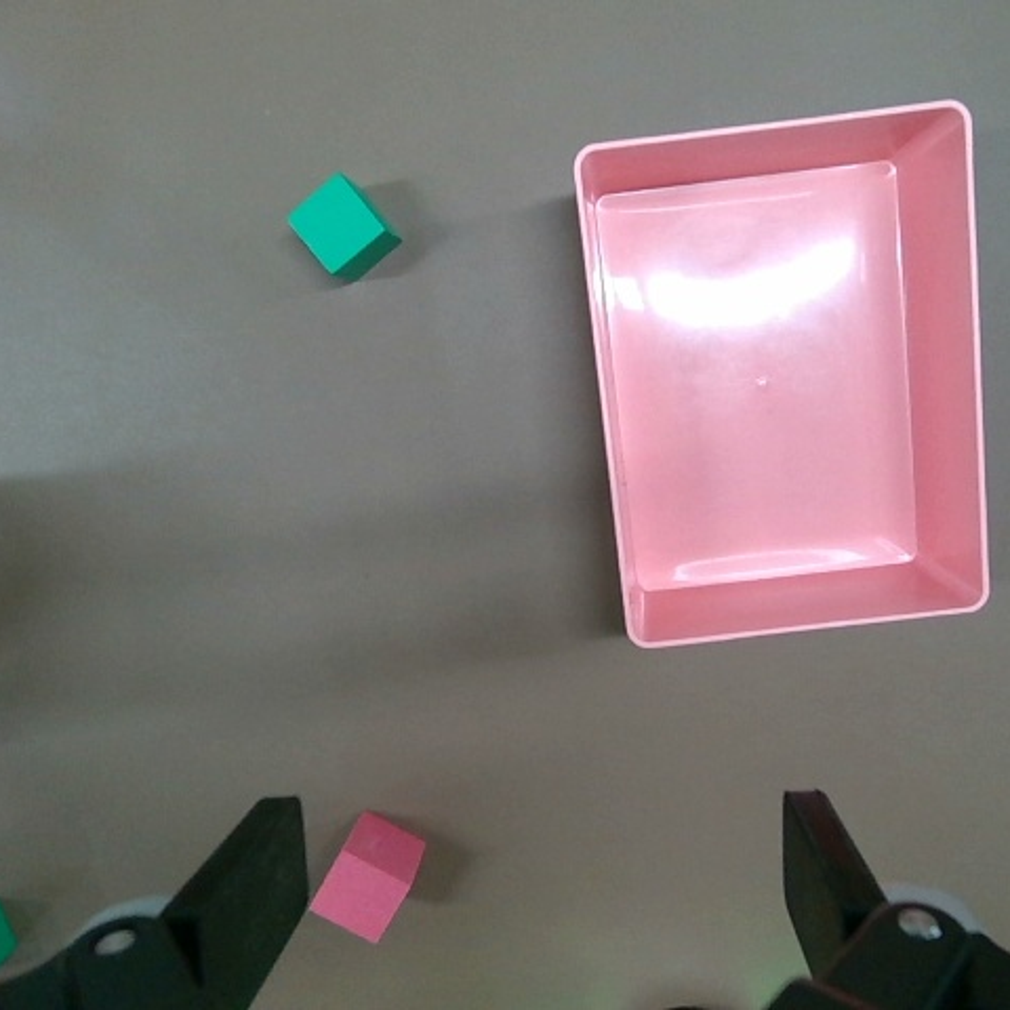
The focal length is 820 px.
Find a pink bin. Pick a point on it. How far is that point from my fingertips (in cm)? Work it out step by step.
Where the fingertips would meet: at (545, 804), depth ≈ 16.4 cm
Pink bin: at (954, 360), depth ≈ 54.4 cm
Ahead = object depth − fingertip depth = 54.4 − 16.4 = 38.0 cm
Right of the fingertips ≈ 24.9 cm
Down from the fingertips ≈ -15.9 cm
Distance = √(ahead² + right² + down²) = √(38.0² + 24.9² + (-15.9)²) = 48.1 cm
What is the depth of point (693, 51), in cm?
56.9
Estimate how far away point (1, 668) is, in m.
0.66
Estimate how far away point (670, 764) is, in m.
0.67
